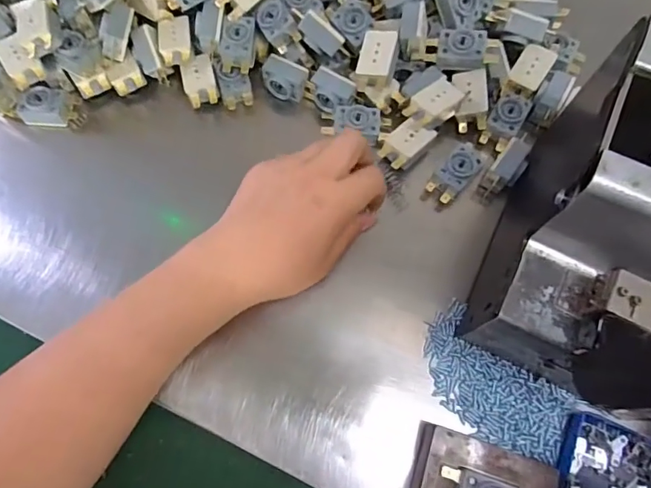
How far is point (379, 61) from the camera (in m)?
0.370
